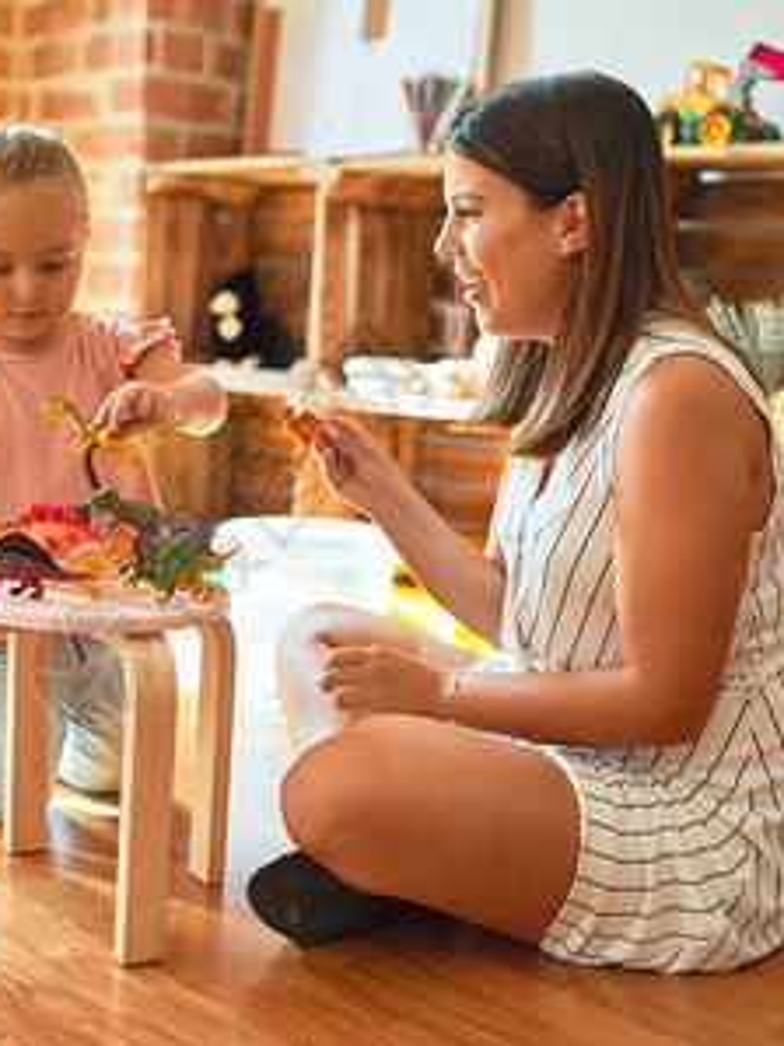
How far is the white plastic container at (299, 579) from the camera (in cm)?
230.5
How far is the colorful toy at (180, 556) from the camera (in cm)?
124.4
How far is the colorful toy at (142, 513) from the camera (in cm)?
127.5
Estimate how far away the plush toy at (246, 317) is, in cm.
305.9
